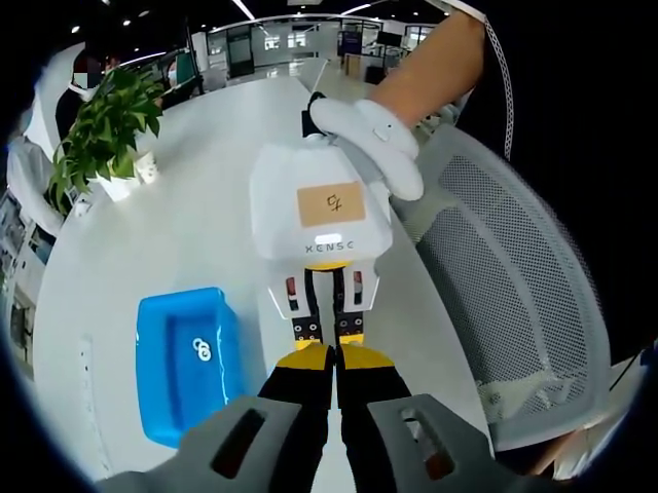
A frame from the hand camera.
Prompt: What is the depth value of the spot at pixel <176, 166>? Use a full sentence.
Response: The camera is separated from the spot at pixel <176, 166> by 42.5 centimetres.

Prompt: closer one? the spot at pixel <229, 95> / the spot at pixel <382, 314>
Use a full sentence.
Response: In the comparison between the spot at pixel <229, 95> and the spot at pixel <382, 314>, the closer to the camera is the spot at pixel <382, 314>.

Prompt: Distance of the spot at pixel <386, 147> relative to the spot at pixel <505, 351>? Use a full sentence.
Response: The Euclidean distance from the spot at pixel <505, 351> to the spot at pixel <386, 147> measures 26.7 centimetres.

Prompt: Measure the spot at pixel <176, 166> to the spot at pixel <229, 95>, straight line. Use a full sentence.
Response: The segment joining the spot at pixel <176, 166> and the spot at pixel <229, 95> has a length of 80.3 centimetres.

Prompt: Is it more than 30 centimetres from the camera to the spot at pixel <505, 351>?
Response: no

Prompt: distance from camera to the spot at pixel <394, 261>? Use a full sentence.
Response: From the viewpoint of this photo, the spot at pixel <394, 261> is 27.8 centimetres away.

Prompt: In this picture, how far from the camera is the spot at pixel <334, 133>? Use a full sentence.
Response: The camera sees the spot at pixel <334, 133> at a depth of 8.6 centimetres.

